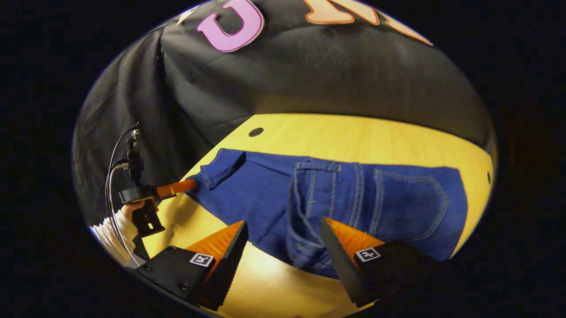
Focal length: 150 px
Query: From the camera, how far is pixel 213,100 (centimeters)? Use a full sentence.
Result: The z-distance from the camera to pixel 213,100 is 50.1 centimeters.
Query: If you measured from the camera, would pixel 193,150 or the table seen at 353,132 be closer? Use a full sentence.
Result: Of pixel 193,150 and the table seen at 353,132, the one in front from the camera's view is the table seen at 353,132.
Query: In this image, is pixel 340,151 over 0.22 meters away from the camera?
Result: Yes
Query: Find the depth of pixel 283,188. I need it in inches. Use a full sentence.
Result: Looking through the camera, pixel 283,188 is about 12.1 inches away.
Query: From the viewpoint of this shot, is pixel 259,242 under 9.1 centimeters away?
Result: No
